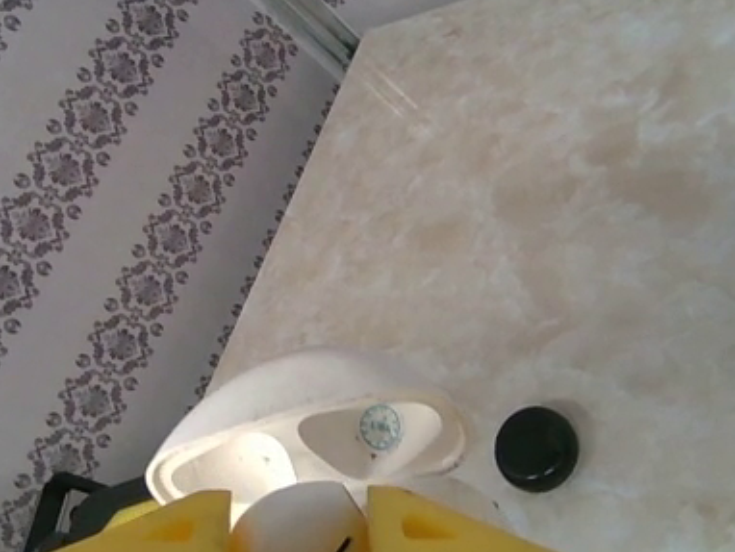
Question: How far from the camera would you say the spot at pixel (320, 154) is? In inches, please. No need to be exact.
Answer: roughly 31 inches

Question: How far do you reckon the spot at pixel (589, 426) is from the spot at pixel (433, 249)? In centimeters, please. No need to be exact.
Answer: roughly 20 centimeters

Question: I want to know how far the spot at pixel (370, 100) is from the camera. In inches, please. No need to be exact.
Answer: roughly 30 inches

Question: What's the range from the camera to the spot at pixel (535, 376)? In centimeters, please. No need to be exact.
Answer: roughly 49 centimeters

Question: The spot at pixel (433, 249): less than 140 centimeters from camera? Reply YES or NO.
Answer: YES

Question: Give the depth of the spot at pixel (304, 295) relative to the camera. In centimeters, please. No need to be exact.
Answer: roughly 69 centimeters

